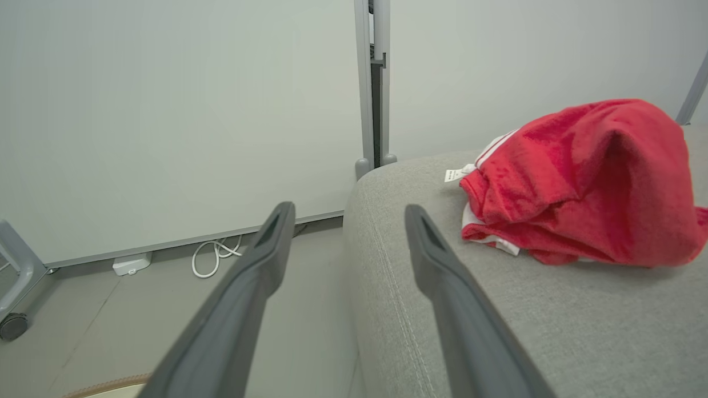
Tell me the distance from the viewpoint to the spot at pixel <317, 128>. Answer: Close to 68.9 cm.
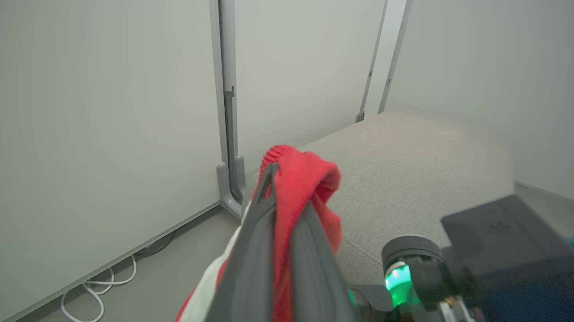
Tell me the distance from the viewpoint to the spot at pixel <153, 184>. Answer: Close to 61.3 cm.
